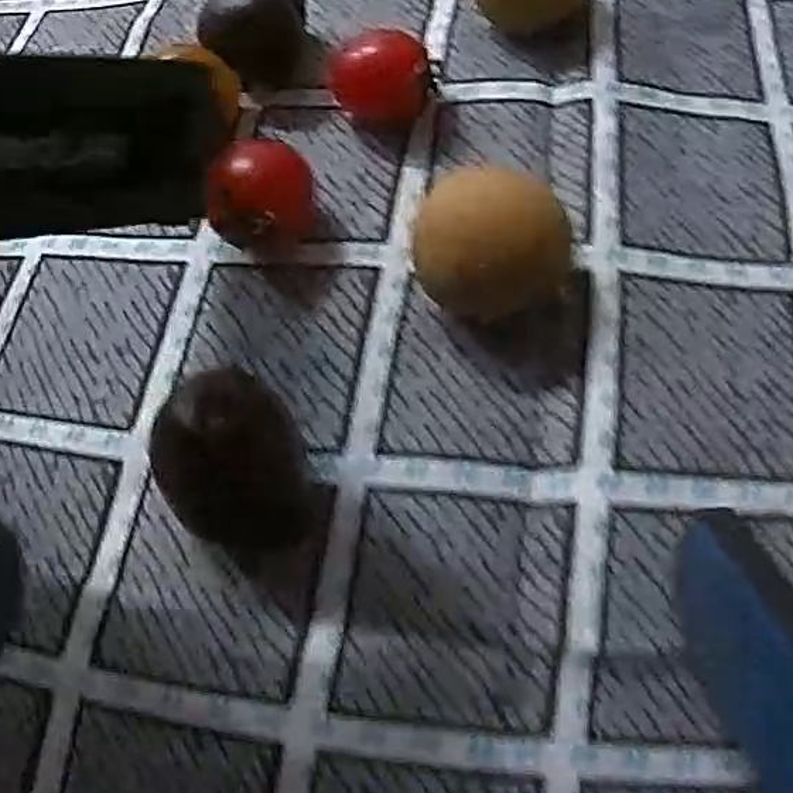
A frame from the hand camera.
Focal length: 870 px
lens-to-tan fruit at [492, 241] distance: 0.137 meters
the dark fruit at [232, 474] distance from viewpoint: 0.125 meters
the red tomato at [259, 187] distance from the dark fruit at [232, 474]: 0.055 meters
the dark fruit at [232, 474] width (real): 0.024 meters
